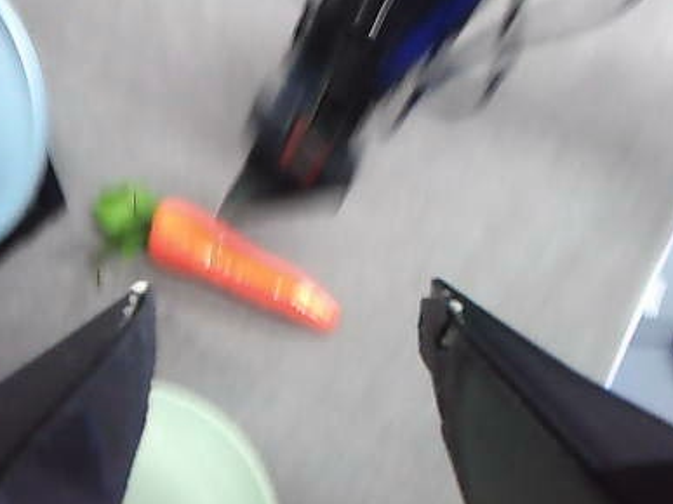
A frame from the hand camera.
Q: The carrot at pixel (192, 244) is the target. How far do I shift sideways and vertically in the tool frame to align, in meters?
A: left by 0.066 meters, then down by 0.170 meters
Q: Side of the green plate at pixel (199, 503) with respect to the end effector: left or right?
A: left
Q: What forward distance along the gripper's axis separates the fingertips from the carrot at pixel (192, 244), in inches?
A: 13.8 inches
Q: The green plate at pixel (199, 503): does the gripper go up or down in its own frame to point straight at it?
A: down
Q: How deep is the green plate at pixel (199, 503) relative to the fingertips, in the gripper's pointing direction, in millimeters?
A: 225 millimeters
